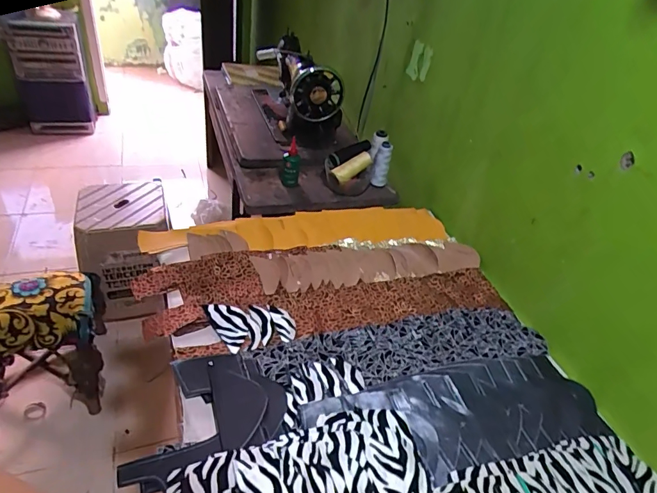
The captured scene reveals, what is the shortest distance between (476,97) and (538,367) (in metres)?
0.514

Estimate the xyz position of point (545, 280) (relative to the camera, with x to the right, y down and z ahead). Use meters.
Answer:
(0.384, 0.060, 0.783)

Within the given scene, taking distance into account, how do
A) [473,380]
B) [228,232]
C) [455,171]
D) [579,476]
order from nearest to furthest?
[579,476] → [473,380] → [228,232] → [455,171]

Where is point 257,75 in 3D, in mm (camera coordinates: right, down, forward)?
(-253, -610, 1580)

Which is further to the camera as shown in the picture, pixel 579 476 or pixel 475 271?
pixel 475 271

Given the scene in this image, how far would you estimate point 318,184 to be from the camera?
3.648ft

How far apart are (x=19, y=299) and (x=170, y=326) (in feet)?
2.471

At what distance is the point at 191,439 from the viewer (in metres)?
0.565

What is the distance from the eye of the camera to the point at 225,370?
0.646 metres

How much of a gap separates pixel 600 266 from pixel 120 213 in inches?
54.31

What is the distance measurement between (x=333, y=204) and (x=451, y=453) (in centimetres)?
62.8

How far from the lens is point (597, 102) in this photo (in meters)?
0.649

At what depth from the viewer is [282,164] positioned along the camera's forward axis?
106.9 centimetres

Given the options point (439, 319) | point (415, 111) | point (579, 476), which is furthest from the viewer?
point (415, 111)

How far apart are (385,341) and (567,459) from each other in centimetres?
29.3

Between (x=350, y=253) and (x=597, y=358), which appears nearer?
(x=597, y=358)

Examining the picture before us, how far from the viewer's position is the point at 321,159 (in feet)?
4.028

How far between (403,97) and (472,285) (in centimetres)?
58.6

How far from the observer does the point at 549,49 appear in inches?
27.35

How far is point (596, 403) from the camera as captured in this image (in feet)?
2.245

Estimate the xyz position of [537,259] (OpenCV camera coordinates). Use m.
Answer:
(0.375, 0.024, 0.794)

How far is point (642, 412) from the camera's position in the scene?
62.8 cm

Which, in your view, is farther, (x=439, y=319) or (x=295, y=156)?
(x=295, y=156)
